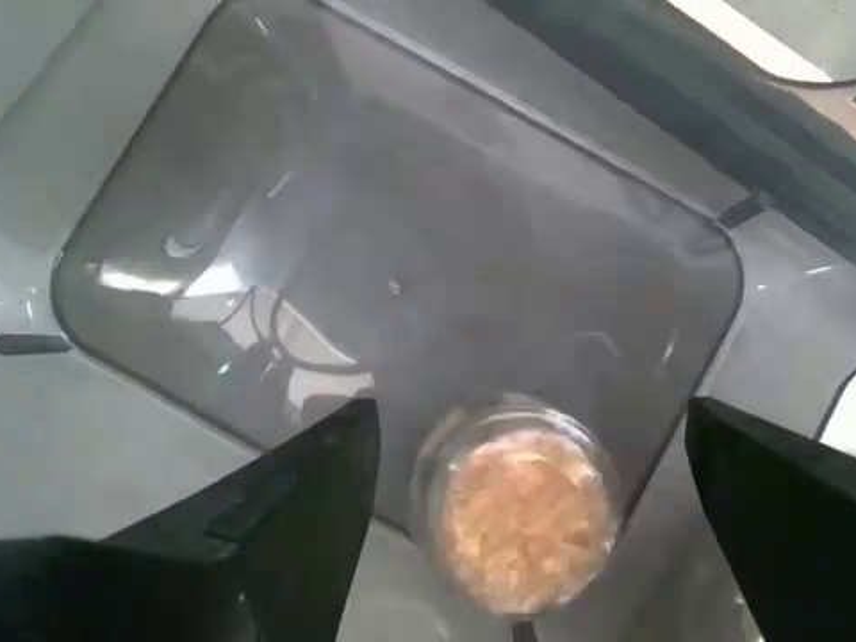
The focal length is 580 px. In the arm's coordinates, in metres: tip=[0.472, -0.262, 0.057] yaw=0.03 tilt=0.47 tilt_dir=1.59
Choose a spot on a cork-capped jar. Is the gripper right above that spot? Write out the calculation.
Cork-capped jar: at (516, 509)
Where the gripper would land: (542, 421)
Error right in the picture ≈ -0.005 m
Error up in the picture ≈ -0.015 m
Picture right, in the arm's axes = (cos(yaw), sin(yaw)) = (cos(0.03), sin(0.03)) = (1.000, 0.030)
Picture up, in the arm's axes = (-sin(yaw), cos(yaw)) = (-0.030, 1.000)
Move = error right × picture right + error up × picture up = -0.005 × (1.000, 0.030) + (-0.015) × (-0.030, 1.000) = (-0.005, -0.015) m
Target = tip + move = (0.472, -0.262) + (-0.005, -0.015) = (0.467, -0.277) m
Distance to move = √((-0.005)² + (-0.015)²) = 0.016 m
Lined up (within 0.02 m)? 0.016 < 0.02, so yes
